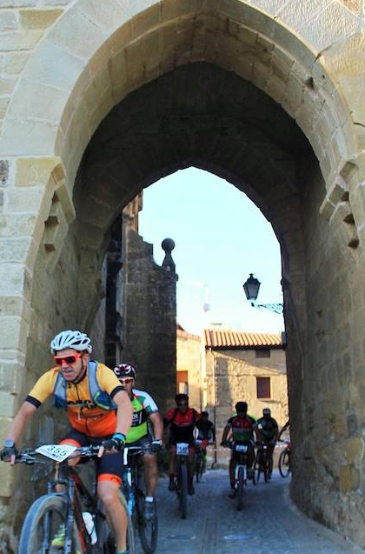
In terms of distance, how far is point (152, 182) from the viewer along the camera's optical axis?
33.4 feet

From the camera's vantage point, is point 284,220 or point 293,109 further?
point 284,220

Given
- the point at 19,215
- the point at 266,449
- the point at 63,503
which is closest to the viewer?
the point at 63,503

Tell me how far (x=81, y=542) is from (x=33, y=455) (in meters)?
0.48

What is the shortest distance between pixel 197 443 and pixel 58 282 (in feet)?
15.0

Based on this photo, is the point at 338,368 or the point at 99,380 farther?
the point at 338,368

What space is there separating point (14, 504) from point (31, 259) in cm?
179

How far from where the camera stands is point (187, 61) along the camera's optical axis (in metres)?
6.99

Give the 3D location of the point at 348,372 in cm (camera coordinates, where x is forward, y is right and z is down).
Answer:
(639, 152, 88)

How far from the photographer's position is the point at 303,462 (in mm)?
8553

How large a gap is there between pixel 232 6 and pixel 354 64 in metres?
1.17

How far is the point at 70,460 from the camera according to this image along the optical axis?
3.23 m

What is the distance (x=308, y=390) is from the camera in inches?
329

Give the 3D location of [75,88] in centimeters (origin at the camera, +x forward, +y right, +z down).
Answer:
(569, -87, -152)

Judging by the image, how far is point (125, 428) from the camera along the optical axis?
3405 millimetres

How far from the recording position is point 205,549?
19.2 ft

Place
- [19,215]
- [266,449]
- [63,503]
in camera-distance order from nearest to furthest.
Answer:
[63,503]
[19,215]
[266,449]

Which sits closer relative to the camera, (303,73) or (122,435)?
(122,435)

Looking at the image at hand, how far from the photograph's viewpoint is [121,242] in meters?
15.8

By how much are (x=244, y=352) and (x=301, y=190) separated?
84.8 ft

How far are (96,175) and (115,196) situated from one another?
38cm

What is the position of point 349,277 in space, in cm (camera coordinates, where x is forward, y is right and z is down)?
(635, 151, 1)

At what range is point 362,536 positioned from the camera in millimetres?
5619
